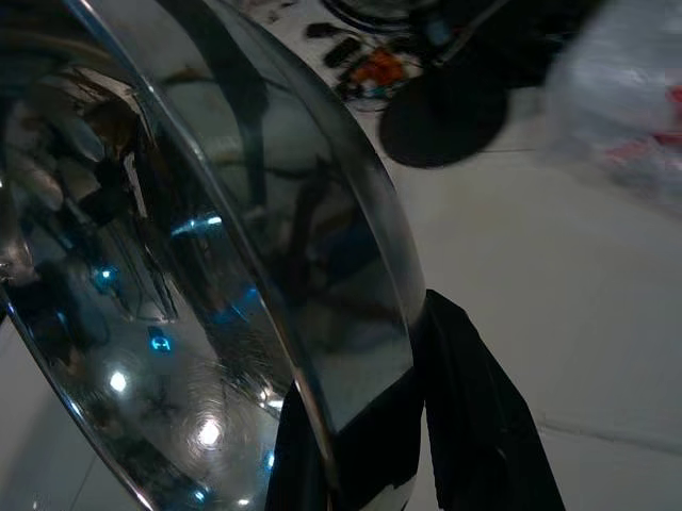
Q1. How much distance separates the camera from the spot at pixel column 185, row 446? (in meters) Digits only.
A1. 0.177

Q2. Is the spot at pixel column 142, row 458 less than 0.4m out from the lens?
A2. Yes.

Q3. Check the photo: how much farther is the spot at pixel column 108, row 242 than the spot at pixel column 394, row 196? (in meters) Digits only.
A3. 0.090

